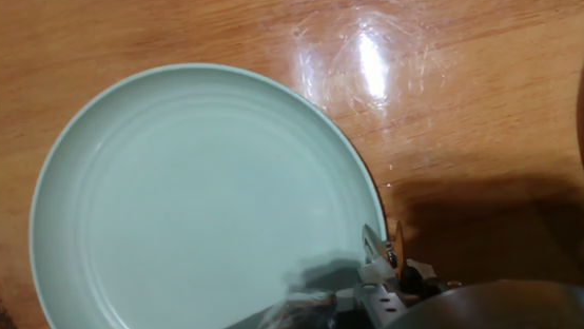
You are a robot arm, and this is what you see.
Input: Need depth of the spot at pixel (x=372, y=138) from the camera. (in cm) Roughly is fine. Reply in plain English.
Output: The spot at pixel (x=372, y=138) is at a depth of 26cm.
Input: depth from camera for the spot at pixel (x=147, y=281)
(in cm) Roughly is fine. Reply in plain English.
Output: The depth of the spot at pixel (x=147, y=281) is 29cm.
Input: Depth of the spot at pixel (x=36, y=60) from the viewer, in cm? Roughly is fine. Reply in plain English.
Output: In this image, the depth of the spot at pixel (x=36, y=60) is roughly 30cm.
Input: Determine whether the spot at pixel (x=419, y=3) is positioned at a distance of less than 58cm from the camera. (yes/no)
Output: Yes.
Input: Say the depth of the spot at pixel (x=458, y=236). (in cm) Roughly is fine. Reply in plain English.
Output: The photo places the spot at pixel (x=458, y=236) at a depth of 26cm.
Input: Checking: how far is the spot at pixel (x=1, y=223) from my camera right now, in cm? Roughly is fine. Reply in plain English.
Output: Looking through the camera, the spot at pixel (x=1, y=223) is about 31cm away.
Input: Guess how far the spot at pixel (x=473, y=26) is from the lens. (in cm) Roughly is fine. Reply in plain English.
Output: From the lens, the spot at pixel (x=473, y=26) is about 25cm away.
